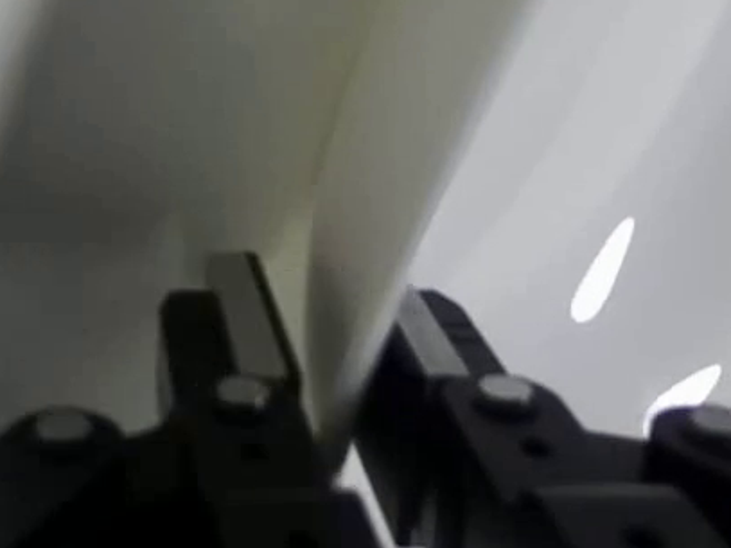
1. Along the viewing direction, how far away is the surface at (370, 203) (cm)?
15.0 centimetres.
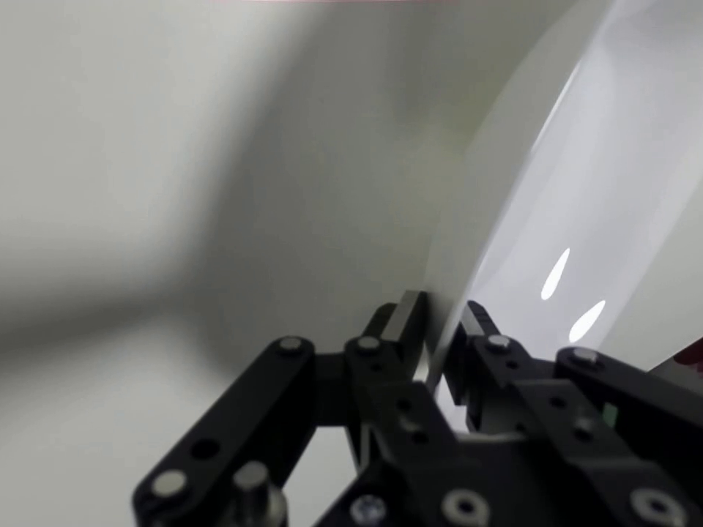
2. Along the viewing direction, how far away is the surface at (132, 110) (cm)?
12.8 centimetres.
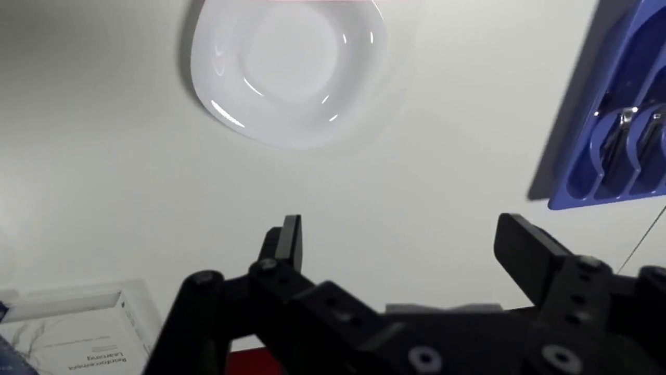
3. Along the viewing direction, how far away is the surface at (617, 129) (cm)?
57.2 centimetres.
